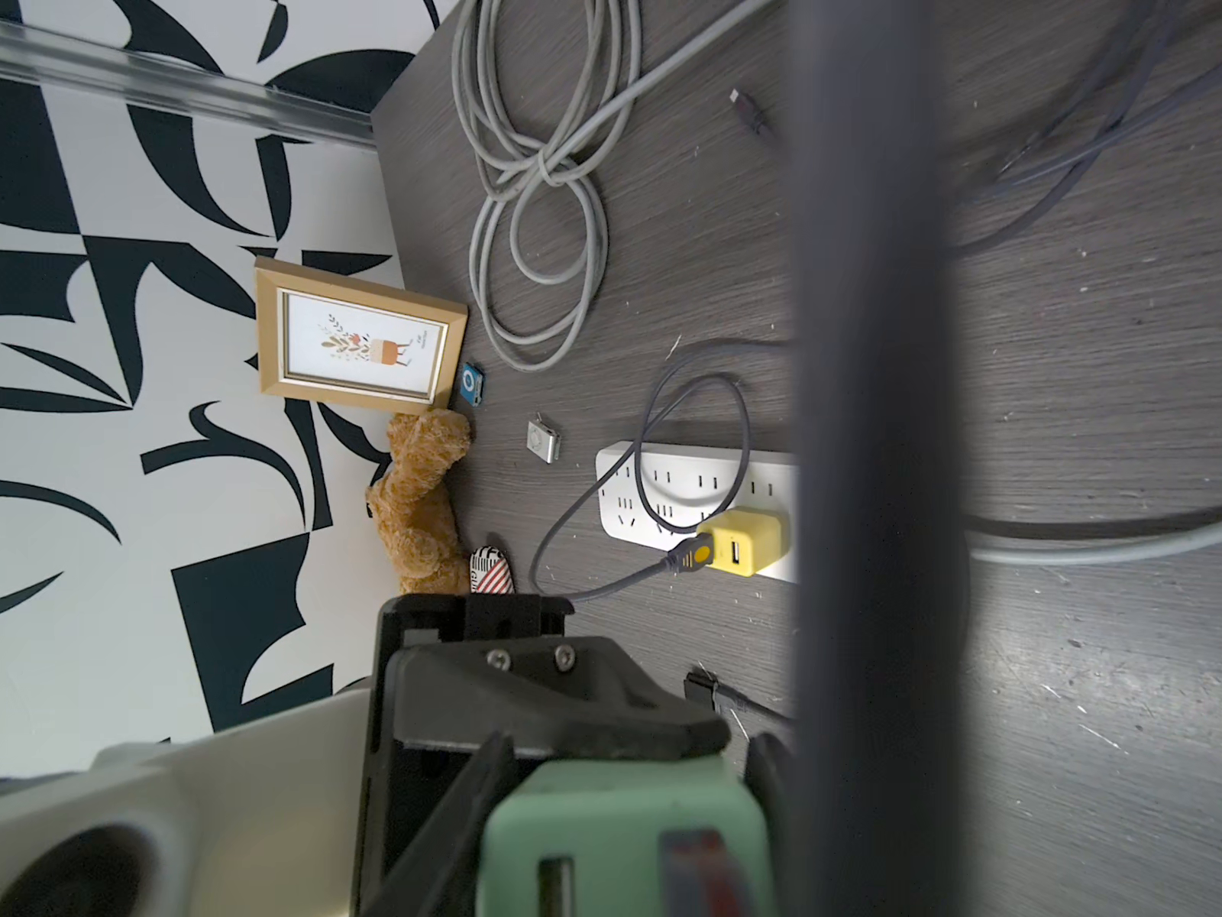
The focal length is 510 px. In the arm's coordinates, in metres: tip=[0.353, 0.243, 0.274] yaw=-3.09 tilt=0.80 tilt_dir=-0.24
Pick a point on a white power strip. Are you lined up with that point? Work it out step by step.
White power strip: at (686, 479)
Spot straight below the gripper: (985, 476)
Offset right in the image ≈ -0.174 m
Offset up in the image ≈ -0.031 m
Image right, in the arm's axes = (cos(yaw), sin(yaw)) = (cos(-3.09), sin(-3.09)) = (-0.999, -0.052)
Image up, in the arm's axes = (-sin(yaw), cos(yaw)) = (0.052, -0.999)
Move = offset right × image right + offset up × image up = -0.174 × (-0.999, -0.052) + (-0.031) × (0.052, -0.999) = (0.172, 0.040) m
Target = tip + move = (0.353, 0.243) + (0.172, 0.040) = (0.525, 0.283) m
Length of the move = √(0.172² + 0.040²) = 0.177 m
Lined up (within 0.02 m)? 0.177 ≥ 0.02, so no
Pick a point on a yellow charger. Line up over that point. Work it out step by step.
Yellow charger: at (748, 540)
Spot straight below the gripper: (985, 476)
Offset right in the image ≈ -0.092 m
Offset up in the image ≈ -0.039 m
Image right, in the arm's axes = (cos(yaw), sin(yaw)) = (cos(-3.09), sin(-3.09)) = (-0.999, -0.052)
Image up, in the arm's axes = (-sin(yaw), cos(yaw)) = (0.052, -0.999)
Move = offset right × image right + offset up × image up = -0.092 × (-0.999, -0.052) + (-0.039) × (0.052, -0.999) = (0.090, 0.044) m
Target = tip + move = (0.353, 0.243) + (0.090, 0.044) = (0.443, 0.287) m
Length of the move = √(0.090² + 0.044²) = 0.100 m
Lined up before the move (within 0.02 m)? 0.100 ≥ 0.02, so no
